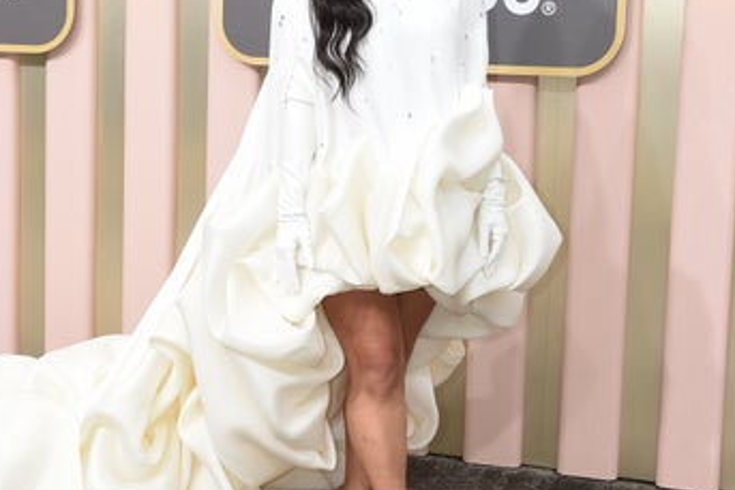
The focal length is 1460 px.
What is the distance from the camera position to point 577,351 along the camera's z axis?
3.68 m

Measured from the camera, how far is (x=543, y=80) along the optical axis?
3573mm

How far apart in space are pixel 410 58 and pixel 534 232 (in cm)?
43

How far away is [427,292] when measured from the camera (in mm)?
2884

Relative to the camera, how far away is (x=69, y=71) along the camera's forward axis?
3.90m

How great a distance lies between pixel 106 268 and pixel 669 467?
1556mm

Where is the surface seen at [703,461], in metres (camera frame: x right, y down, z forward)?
(0.80, 0.52, 3.64)

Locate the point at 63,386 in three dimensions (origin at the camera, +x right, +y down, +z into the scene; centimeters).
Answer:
(-70, 33, 332)

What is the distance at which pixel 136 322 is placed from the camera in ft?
13.0

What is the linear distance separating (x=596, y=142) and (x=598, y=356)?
528 millimetres

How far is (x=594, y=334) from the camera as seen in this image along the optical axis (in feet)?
12.0

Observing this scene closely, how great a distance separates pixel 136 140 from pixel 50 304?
0.54 m

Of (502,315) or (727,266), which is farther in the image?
(727,266)

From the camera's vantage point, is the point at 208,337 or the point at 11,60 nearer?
the point at 208,337

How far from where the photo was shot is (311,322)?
8.98ft

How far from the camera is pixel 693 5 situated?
3476 millimetres

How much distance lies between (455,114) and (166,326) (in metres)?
0.79

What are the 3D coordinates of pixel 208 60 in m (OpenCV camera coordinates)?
(-0.41, -0.48, 3.79)

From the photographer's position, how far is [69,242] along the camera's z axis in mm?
3975

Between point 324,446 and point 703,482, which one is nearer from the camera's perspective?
point 324,446

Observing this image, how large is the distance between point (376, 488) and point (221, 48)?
136 centimetres
